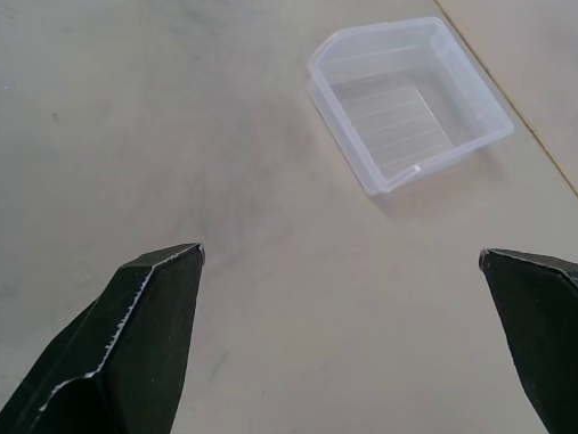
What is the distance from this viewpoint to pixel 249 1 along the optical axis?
32.0cm

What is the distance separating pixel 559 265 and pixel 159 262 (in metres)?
0.071

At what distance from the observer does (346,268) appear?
0.843ft

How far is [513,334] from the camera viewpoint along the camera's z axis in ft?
0.291

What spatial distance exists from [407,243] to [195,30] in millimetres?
193

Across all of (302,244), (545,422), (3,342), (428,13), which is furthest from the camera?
(428,13)

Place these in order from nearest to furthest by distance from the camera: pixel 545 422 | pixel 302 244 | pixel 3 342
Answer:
pixel 545 422 → pixel 3 342 → pixel 302 244

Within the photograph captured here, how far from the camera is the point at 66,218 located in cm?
22.1

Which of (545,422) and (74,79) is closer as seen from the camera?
(545,422)

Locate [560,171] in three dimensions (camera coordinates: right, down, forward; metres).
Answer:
(0.224, -0.038, 0.359)

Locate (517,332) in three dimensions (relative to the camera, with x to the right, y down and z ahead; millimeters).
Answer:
(45, 23, 87)

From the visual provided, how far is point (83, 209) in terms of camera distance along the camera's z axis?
22.5 cm

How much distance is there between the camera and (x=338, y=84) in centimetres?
31.1

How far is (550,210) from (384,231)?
15.3cm

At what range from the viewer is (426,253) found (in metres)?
0.278

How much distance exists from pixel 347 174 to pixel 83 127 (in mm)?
153

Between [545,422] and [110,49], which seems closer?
[545,422]

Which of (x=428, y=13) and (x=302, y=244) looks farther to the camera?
(x=428, y=13)

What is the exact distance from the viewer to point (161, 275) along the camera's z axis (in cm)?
7.9

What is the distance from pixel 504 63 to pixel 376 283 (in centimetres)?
26.2

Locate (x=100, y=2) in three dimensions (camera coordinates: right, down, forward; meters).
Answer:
(-0.115, -0.132, 0.279)

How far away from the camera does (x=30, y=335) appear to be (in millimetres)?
196

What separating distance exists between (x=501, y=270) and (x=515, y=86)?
35.0 cm
